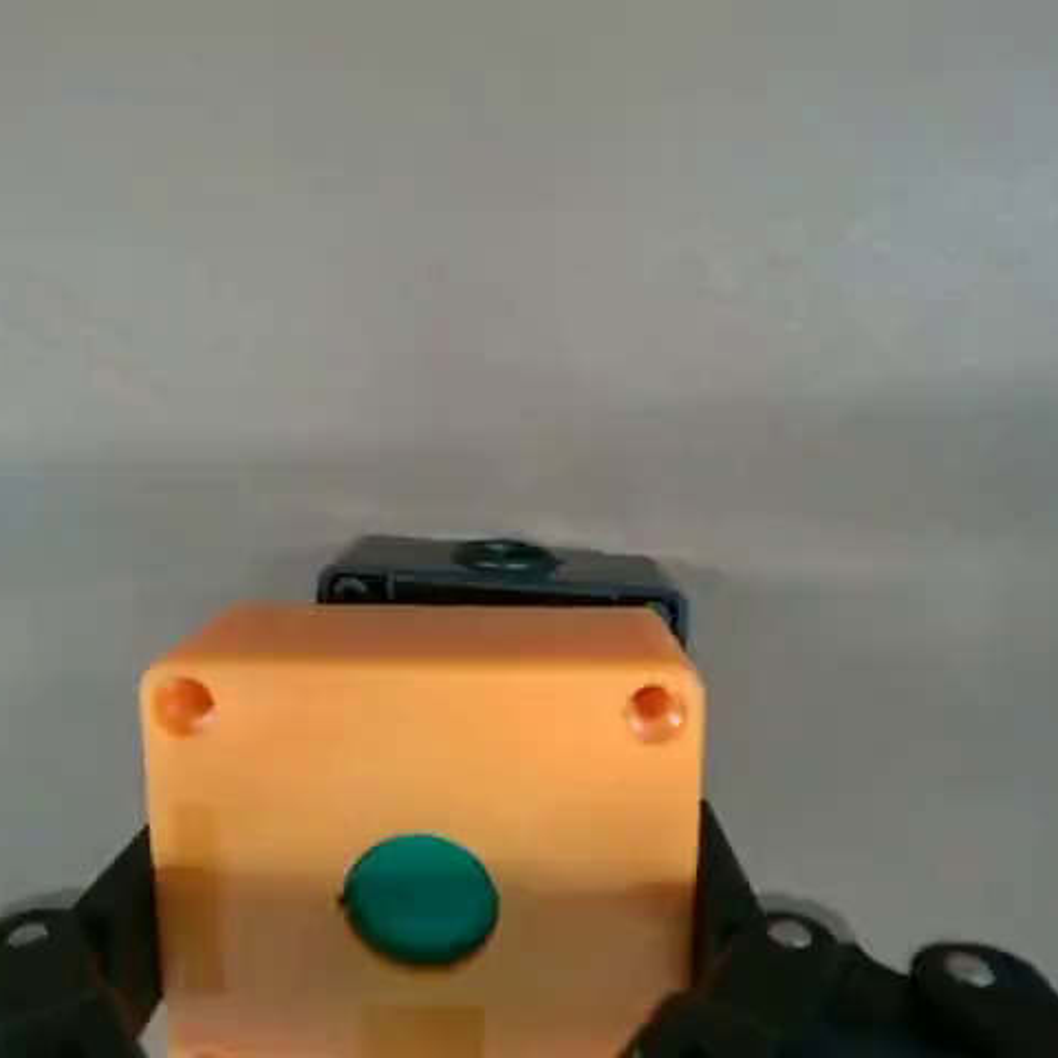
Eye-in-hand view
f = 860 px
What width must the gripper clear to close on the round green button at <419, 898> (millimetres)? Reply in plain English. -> It measures about 21 millimeters.
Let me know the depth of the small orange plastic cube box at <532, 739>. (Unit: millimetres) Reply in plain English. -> Roughly 112 millimeters.
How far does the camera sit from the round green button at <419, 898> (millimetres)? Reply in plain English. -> Close to 116 millimeters.
